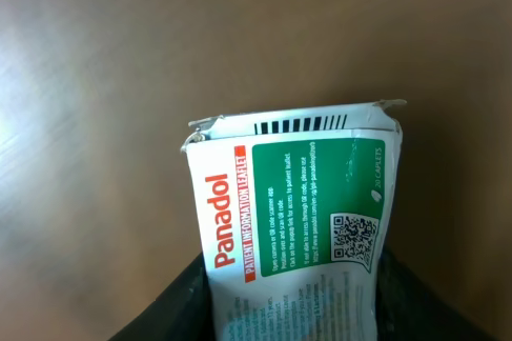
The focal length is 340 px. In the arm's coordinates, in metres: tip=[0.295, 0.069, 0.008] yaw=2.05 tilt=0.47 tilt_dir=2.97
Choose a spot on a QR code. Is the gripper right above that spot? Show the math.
QR code: at (354, 228)
Where the gripper would land: (286, 277)
Error right in the picture: about 0.011 m
Error up in the picture: about 0.018 m
Picture right, in the arm's axes = (cos(yaw), sin(yaw)) = (cos(2.05), sin(2.05)) = (-0.461, 0.887)
Picture up, in the arm's axes = (-sin(yaw), cos(yaw)) = (-0.887, -0.461)
Move = error right * picture right + error up * picture up = 0.011 * (-0.461, 0.887) + 0.018 * (-0.887, -0.461) = (-0.021, 0.001) m
Goal = tip + move = (0.295, 0.069) + (-0.021, 0.001) = (0.274, 0.070) m
Distance to move = sqrt((-0.021)^2 + 0.001^2) = 0.021 m
Lined up (within 0.02 m)? 0.021 >= 0.02, so no
